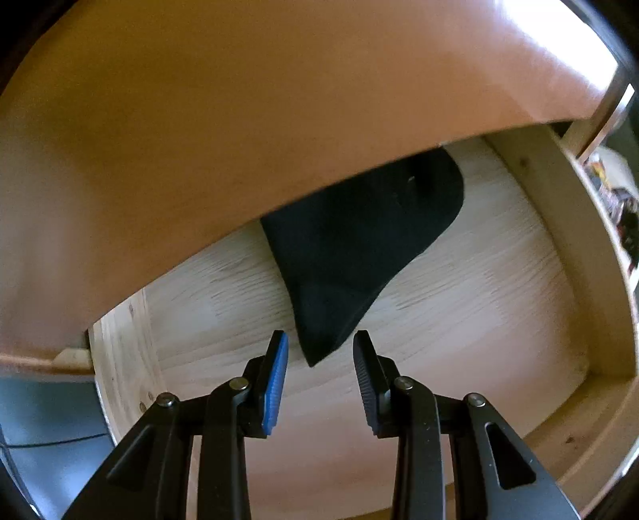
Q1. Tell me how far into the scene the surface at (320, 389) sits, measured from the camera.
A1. The camera is 15.5 centimetres from the surface at (320, 389).

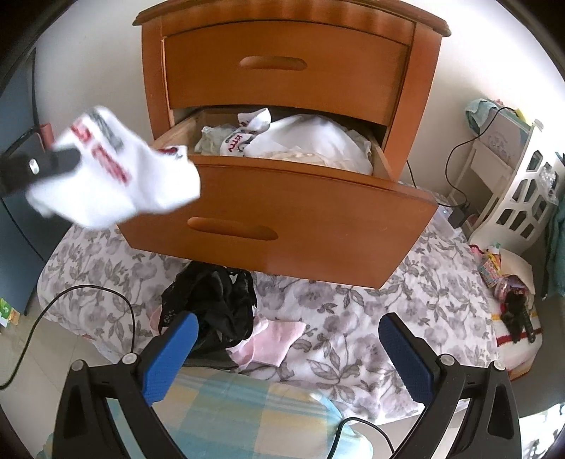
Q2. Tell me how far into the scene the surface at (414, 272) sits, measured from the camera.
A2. The camera is 43.0 centimetres from the surface at (414, 272).

